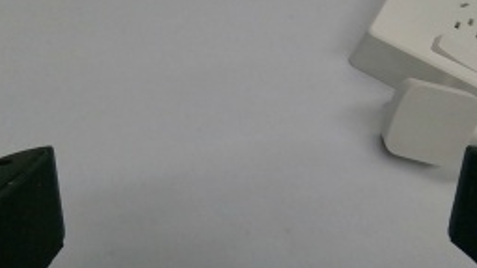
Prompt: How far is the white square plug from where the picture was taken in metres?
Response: 0.182

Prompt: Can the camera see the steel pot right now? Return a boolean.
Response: False

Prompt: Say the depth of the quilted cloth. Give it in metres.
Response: No quilted cloth in this image.

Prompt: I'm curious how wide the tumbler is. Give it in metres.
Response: Not in the image.

